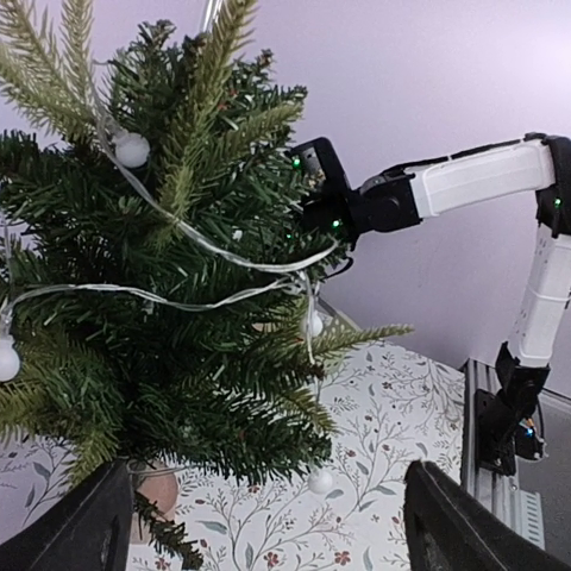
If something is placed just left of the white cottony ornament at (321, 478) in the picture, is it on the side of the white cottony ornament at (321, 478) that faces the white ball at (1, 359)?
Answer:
yes
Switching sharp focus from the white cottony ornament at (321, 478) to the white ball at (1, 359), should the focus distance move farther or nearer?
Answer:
nearer
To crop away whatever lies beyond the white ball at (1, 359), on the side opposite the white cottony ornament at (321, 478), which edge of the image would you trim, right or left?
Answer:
left
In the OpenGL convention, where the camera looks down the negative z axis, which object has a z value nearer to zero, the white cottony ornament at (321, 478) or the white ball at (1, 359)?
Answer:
the white ball
